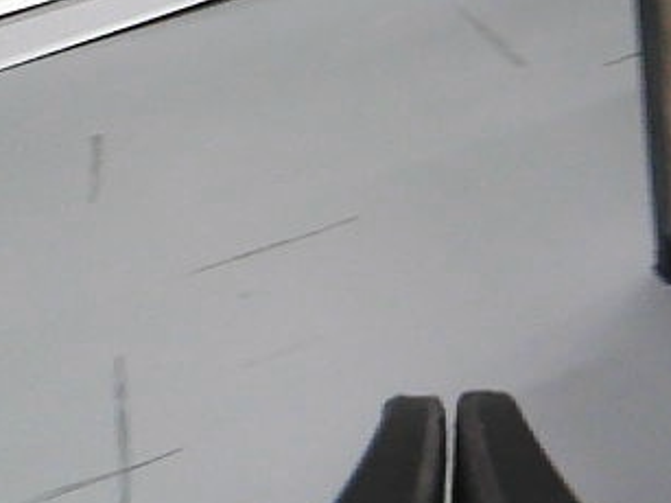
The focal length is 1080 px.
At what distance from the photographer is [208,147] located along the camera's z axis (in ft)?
7.168

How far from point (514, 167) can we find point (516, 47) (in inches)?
18.47

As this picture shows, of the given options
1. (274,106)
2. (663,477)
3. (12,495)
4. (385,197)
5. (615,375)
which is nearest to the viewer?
(663,477)

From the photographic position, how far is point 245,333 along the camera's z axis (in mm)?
1664

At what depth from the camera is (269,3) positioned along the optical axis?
8.995 feet

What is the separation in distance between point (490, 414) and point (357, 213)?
1745 millimetres

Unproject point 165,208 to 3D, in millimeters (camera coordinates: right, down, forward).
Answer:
(-313, -79, 2035)

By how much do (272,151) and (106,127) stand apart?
458 mm

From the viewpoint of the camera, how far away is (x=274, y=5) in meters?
2.720

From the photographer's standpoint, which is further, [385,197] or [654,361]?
[385,197]

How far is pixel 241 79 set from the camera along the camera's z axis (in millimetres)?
2411

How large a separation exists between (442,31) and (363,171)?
1.810ft

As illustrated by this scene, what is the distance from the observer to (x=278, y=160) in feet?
6.796

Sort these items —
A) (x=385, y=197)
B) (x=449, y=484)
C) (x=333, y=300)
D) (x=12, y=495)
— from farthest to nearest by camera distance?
(x=385, y=197), (x=333, y=300), (x=12, y=495), (x=449, y=484)

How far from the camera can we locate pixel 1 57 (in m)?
2.796

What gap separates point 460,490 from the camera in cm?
10.2

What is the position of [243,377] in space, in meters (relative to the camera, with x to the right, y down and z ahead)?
(-0.131, 0.181, 1.585)

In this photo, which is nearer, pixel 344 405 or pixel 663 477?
pixel 663 477

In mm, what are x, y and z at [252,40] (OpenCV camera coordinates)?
(-197, -501, 2576)

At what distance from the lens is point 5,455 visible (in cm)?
158.1

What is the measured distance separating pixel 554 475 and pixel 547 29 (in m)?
2.244

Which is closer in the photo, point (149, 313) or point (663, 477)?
point (663, 477)

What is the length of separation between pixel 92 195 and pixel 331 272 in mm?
630
